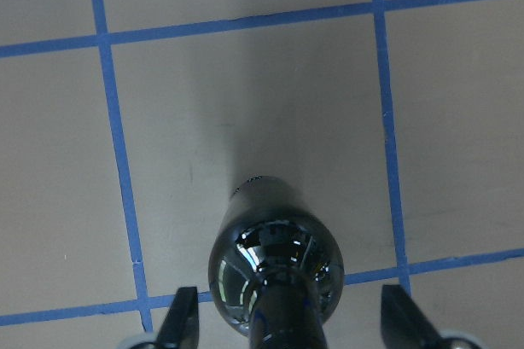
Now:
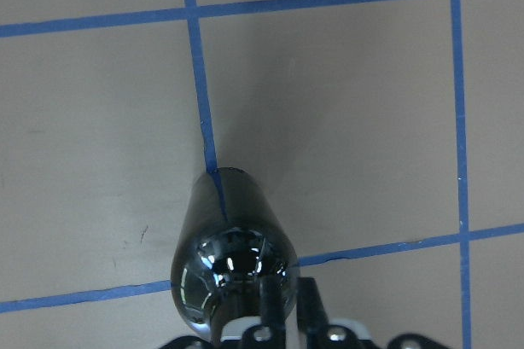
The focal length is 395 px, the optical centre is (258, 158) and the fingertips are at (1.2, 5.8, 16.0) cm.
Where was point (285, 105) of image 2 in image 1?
[466, 97]
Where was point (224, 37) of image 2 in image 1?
[408, 29]
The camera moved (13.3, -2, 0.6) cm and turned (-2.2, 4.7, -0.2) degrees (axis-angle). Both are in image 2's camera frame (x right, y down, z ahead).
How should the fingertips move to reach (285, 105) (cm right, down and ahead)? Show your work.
Same point in image 1: (466, 97)
Lens distortion: small
Without the rotation = (466, 97) rotated by (2.2, -4.7, 0.2) degrees = (428, 85)
Disparity in x = 428 - 285 = 143 px
Pixels from centre = 428 - 258 = 170 px
Depth = (focal length * move right - pixels from centre * move ahead) / disparity = (395 * 13.3 - 170 * 0.6) / 143 = (5253.5 - 102) / 143 = 5151.5 / 143 = 36.0 cm
Right of the camera = (x - centre x) * depth / focal length = (285 - 258) * 36.0 / 395 = 2.5 cm
Down from the camera = (y - centre y) * depth / focal length = (105 - 158) * 36.0 / 395 = -4.8 cm
From the fingertips = (right, down, depth) - fingertips = (2.5, -4.8, 36.0) - (1.2, 5.8, 16.0) = (1.3, -10.6, 20.0) cm
Would closing now pinch that exact spot? no
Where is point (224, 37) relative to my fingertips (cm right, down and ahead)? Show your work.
Same point in image 1: (408, 29)
Lens distortion: small
Without the rotation = (408, 29) rotated by (2.2, -4.7, 0.2) degrees = (374, 16)
Disparity in x = 374 - 224 = 150 px
Pixels from centre = 374 - 258 = 116 px
Depth = (focal length * move right - pixels from centre * move ahead) / disparity = (395 * 13.3 - 116 * 0.6) / 150 = (5253.5 - 69.6) / 150 = 5183.9 / 150 = 34.6 cm
Right of the camera = (x - centre x) * depth / focal length = (224 - 258) * 34.6 / 395 = -3.0 cm
Down from the camera = (y - centre y) * depth / focal length = (37 - 158) * 34.6 / 395 = -10.6 cm
From the fingertips = (right, down, depth) - fingertips = (-3.0, -10.6, 34.6) - (1.2, 5.8, 16.0) = (-4.2, -16.4, 18.6) cm
Would closing now pinch that exact spot? no
